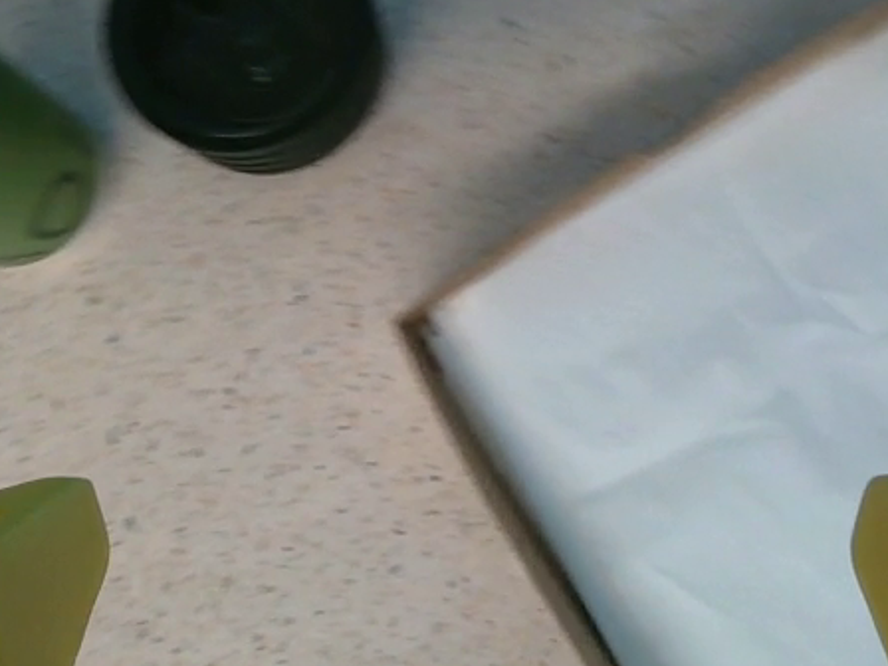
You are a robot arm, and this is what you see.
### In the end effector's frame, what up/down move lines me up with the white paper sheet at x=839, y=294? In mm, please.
down 55 mm

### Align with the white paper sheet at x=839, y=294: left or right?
right

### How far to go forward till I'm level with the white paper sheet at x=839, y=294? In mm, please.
142 mm

